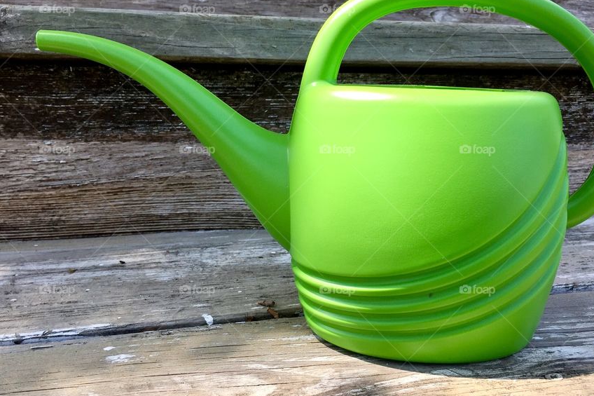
> Find the depth of the curved handle at column 512, row 8. (Unit: centimetres)
56.2 cm or so.
> Can you estimate how long the watering can spout is? (Unit: centimetres)
My estimate is 20.4 cm.
> Now find how far the watering can spout at column 204, row 120 is from the green watering can at column 410, row 179. (Unit: centimetres)
It's about 15.7 cm.
